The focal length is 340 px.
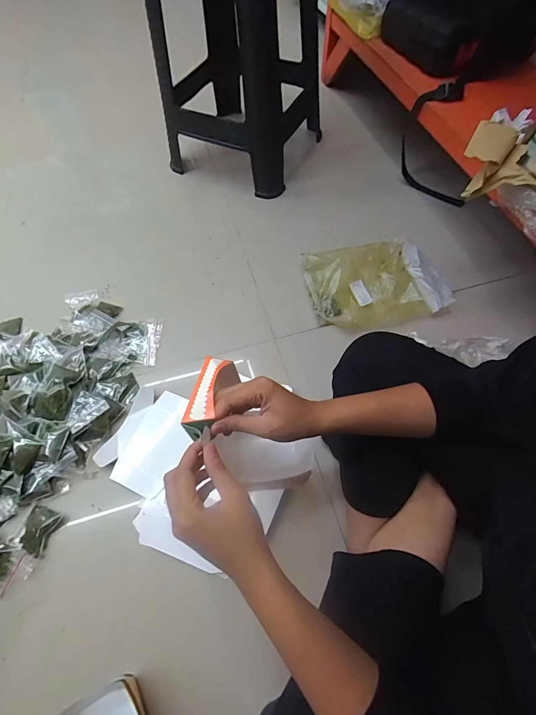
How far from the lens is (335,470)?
57.3 cm

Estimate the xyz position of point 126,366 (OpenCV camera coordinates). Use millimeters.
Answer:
(-288, 18, 689)

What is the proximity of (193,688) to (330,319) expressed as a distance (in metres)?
0.631

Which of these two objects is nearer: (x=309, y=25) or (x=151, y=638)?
(x=151, y=638)

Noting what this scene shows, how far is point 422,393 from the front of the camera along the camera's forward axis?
399 millimetres

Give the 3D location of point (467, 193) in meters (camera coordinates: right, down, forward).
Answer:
(0.355, -0.290, 0.599)

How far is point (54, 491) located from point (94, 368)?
0.230m

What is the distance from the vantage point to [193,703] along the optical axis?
1.472 ft

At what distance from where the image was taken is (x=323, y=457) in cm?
58.4

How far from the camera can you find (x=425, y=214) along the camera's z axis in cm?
93.0

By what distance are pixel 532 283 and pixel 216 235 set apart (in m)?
0.741

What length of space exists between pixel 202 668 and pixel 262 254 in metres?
0.787

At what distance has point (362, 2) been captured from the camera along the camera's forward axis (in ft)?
3.015

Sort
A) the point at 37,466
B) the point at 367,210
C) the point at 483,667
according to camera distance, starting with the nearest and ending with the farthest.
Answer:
the point at 483,667 → the point at 37,466 → the point at 367,210

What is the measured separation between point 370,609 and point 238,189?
39.34 inches

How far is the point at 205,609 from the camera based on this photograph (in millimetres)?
555

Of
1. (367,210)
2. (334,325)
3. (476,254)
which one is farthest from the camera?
(367,210)

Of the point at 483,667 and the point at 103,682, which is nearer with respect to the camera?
the point at 483,667

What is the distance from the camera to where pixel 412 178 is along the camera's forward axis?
933mm

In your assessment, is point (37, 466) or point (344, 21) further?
point (344, 21)

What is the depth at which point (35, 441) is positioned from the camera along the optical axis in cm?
56.8

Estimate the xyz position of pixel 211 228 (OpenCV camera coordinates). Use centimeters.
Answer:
(-14.4, -33.2, 86.6)

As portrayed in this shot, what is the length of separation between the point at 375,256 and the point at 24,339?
784 millimetres
